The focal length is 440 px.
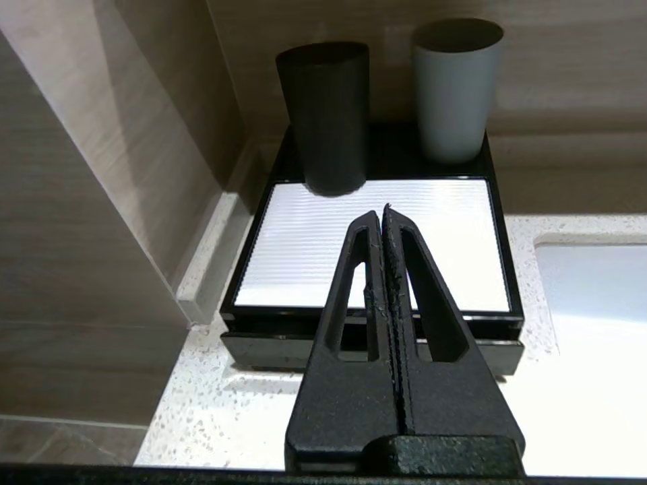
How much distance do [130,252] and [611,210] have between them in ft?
1.460

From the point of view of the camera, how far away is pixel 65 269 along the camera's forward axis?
0.361 m

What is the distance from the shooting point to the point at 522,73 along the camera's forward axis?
0.425 meters

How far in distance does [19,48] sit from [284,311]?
0.211 meters

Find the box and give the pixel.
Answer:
(452, 269)

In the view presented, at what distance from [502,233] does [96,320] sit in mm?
368

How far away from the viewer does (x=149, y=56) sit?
0.336 meters

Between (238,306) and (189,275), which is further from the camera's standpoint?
(189,275)

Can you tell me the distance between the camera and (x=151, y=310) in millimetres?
389

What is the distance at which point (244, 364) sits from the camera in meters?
0.345

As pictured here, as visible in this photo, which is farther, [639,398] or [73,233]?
[639,398]

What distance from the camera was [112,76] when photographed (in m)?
0.296

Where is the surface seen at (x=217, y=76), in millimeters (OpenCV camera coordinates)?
(-107, -169, 451)

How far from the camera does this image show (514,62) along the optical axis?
42.1 centimetres

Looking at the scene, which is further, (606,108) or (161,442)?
(606,108)

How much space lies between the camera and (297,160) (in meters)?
0.443

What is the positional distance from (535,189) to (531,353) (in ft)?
0.677

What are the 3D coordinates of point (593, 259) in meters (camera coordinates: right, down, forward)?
(0.273, 0.017, 0.427)
